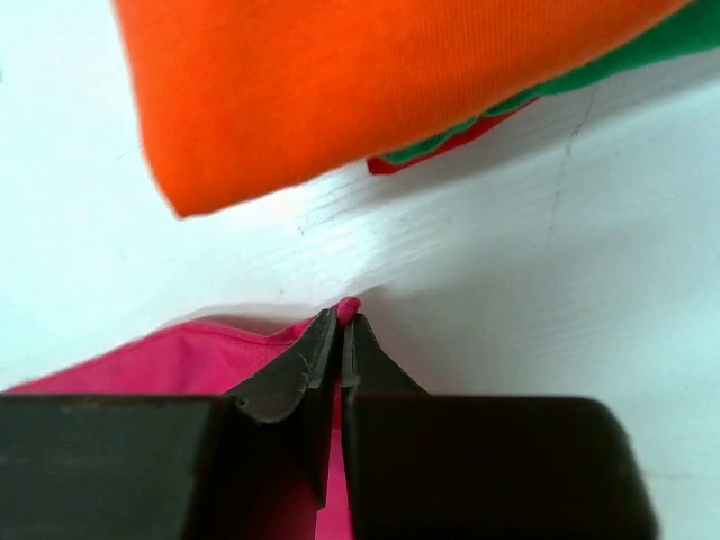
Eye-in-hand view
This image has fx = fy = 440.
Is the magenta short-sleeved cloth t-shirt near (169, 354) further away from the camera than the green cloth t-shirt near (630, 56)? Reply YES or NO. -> YES.
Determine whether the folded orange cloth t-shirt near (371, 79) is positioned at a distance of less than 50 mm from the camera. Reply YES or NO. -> NO.
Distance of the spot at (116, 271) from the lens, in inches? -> Depth: 7.2 in.
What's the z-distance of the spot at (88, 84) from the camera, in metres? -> I'd estimate 0.165 m.
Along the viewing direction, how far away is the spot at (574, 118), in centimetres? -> 13.7 cm.
